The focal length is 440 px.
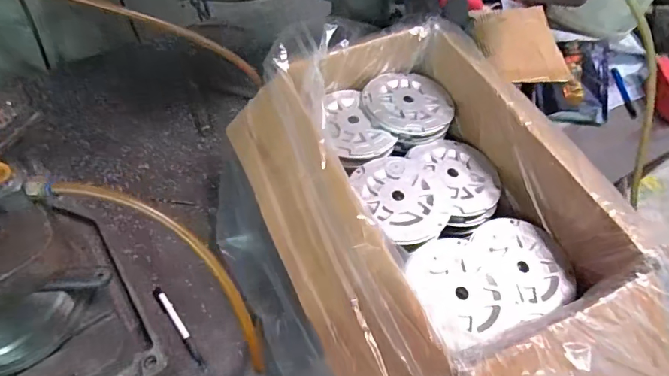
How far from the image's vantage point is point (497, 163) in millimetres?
634

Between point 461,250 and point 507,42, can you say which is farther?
point 507,42

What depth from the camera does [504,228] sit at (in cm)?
57.7

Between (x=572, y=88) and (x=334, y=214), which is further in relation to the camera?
(x=572, y=88)

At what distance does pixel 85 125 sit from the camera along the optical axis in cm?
82.2

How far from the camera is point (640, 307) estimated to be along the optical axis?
44.7 cm

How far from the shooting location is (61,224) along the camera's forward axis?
24.50 inches

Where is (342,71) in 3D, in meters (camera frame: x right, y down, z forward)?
(0.012, -0.180, 0.678)

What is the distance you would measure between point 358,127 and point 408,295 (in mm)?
277

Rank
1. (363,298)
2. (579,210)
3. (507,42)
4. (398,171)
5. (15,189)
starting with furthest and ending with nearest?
(507,42) → (398,171) → (579,210) → (363,298) → (15,189)

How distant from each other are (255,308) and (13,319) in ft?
0.91

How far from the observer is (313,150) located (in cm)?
53.3

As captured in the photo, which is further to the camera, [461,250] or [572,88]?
[572,88]

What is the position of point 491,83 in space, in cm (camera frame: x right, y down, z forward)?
(21.5, -14.3, 60.3)

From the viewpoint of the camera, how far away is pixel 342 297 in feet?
1.56

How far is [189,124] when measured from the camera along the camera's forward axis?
82.5 cm

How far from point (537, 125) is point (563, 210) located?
0.11 meters

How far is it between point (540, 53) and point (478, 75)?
296 millimetres

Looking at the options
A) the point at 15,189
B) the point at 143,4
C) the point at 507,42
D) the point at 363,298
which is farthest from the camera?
the point at 143,4

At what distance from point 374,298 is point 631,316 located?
10.19 inches

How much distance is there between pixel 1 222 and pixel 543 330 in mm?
484

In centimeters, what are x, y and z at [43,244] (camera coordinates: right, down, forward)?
(-22.9, 4.4, 34.8)

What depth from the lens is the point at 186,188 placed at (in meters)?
0.75
